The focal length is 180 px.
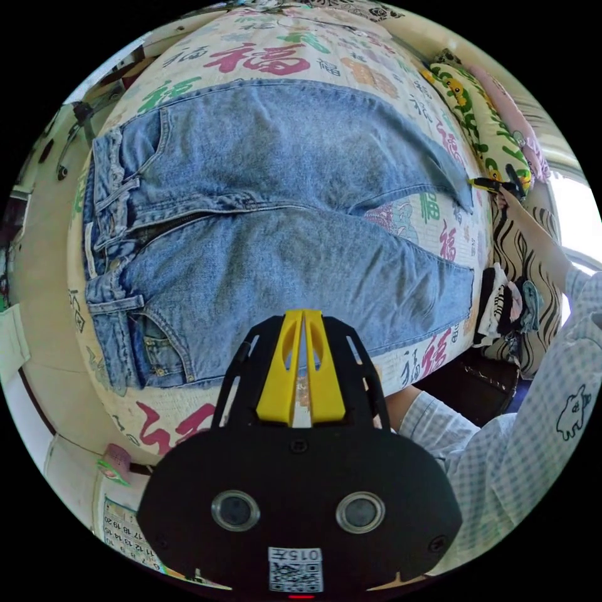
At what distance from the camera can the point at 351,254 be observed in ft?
0.753

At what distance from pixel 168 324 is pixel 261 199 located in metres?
0.168

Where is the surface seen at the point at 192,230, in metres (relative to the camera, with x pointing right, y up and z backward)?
(-0.113, 0.078, -0.148)

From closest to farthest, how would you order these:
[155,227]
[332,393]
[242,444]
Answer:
[242,444]
[332,393]
[155,227]

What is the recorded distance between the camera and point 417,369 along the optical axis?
0.373 metres

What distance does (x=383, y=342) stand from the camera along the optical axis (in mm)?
297

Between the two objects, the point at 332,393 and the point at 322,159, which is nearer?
the point at 332,393

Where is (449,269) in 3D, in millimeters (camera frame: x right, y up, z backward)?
(368, 93, -345)

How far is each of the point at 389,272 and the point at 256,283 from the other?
0.676 ft

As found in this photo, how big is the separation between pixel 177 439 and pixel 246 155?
0.410 meters

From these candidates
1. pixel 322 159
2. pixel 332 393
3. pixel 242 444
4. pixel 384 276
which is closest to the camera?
pixel 242 444

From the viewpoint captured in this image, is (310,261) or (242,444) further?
(310,261)

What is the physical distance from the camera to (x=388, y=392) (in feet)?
1.116

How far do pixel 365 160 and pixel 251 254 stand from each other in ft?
0.754

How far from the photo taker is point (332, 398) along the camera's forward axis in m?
0.066

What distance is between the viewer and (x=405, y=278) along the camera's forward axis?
28.1 cm

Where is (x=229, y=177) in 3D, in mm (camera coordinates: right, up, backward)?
(-82, 144, -154)

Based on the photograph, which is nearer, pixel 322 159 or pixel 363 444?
pixel 363 444

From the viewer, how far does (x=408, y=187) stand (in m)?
0.247

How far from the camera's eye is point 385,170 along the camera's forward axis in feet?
0.730

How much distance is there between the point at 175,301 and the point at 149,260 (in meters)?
0.052

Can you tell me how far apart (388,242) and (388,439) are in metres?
0.273

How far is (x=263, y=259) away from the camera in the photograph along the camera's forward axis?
0.626 ft
